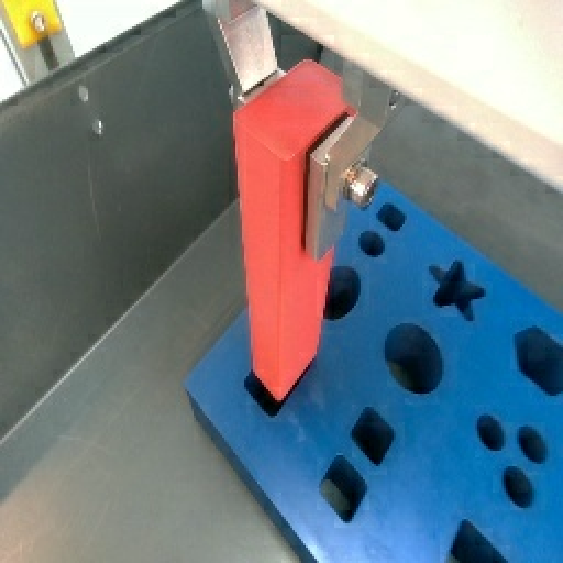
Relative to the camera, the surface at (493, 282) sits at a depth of 28.0 centimeters.
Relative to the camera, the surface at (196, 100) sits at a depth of 31.0 centimeters.
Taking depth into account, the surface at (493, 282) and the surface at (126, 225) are 30.9 centimeters apart.
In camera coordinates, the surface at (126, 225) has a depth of 29.2 centimeters.
